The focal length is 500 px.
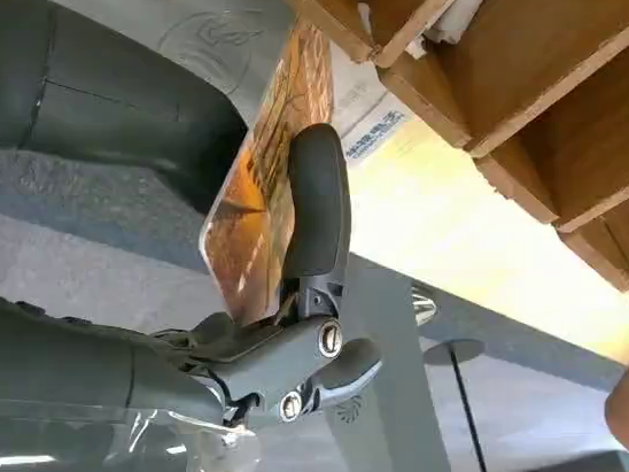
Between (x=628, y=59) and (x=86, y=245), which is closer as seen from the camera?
(x=628, y=59)

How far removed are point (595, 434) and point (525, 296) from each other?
473.7 centimetres

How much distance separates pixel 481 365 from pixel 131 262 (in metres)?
1.919

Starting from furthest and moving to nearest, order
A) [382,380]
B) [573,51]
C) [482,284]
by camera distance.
[382,380] > [482,284] > [573,51]

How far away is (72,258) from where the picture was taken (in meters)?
1.495

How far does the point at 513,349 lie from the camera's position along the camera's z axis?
8.278 feet

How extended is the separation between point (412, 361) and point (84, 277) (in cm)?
106.6

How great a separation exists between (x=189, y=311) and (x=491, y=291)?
1.645m

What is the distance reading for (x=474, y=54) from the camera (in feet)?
0.349

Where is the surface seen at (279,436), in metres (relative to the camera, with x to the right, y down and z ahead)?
(-0.241, 1.356, 3.338)

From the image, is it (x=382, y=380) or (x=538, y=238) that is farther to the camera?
(x=382, y=380)

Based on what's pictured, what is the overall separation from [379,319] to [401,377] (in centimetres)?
15.4

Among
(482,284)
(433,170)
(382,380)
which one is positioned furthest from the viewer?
(382,380)

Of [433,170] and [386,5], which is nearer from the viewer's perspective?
[386,5]

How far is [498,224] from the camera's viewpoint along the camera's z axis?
277 mm

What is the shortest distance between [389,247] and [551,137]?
0.170m

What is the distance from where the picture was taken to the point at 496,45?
0.337ft

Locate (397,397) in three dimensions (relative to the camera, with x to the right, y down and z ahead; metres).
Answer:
(0.198, 0.390, 1.213)

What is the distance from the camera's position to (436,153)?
0.229 meters

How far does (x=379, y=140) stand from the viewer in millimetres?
219

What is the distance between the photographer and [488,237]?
28.6 cm

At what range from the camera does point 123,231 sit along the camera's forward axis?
4.660ft

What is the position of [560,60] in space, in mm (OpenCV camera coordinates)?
(43, -31, 89)
